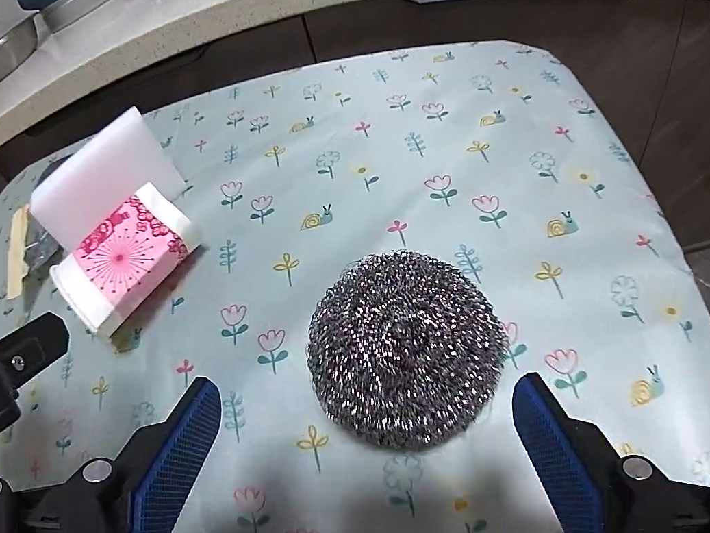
Does the steel wool scourer surpass 20 cm in width?
Answer: No
which of the flowered tablecloth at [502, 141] and the steel wool scourer does the camera see from farther away
Answer: Of the flowered tablecloth and the steel wool scourer, the more distant from the viewpoint is the flowered tablecloth.
Could you tell me how far apart the flowered tablecloth and the steel wool scourer at [404, 348] really are?
Answer: A straight line from the flowered tablecloth to the steel wool scourer would be 16.9 cm long.
